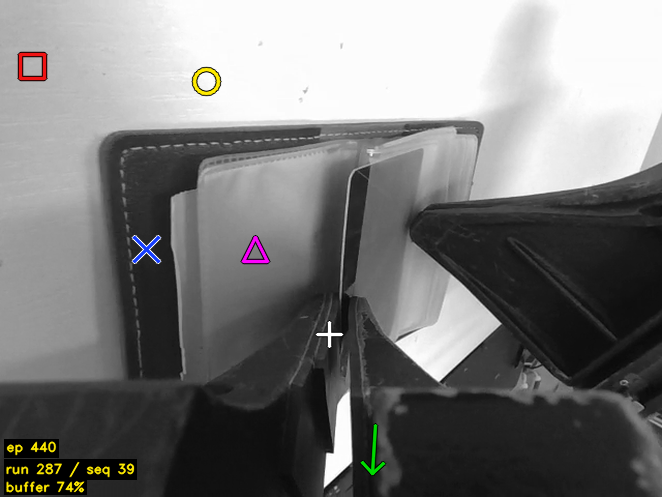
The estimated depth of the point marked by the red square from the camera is 0.079 meters.
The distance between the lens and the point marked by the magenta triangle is 0.123 meters.
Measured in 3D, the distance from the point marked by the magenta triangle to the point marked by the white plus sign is 0.032 meters.
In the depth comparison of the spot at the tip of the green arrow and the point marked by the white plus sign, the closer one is the spot at the tip of the green arrow.
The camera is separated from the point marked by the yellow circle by 0.102 meters.
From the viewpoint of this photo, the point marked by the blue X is 0.104 meters away.
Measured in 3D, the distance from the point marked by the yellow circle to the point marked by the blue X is 0.040 meters.
